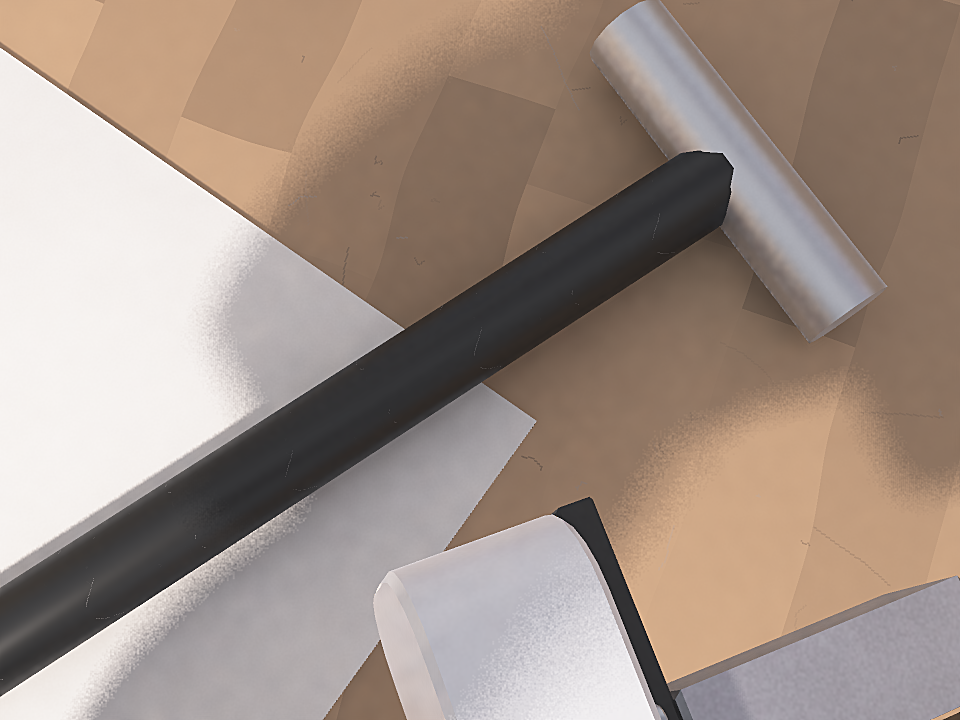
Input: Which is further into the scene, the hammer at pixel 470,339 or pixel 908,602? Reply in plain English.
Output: The hammer at pixel 470,339 sits farther back.
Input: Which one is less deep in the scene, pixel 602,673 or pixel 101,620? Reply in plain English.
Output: Pixel 602,673, I think.
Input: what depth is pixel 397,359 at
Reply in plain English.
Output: Close to 33.2 cm.
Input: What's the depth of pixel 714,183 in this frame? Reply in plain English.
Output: Pixel 714,183 sits about 34.6 cm away.
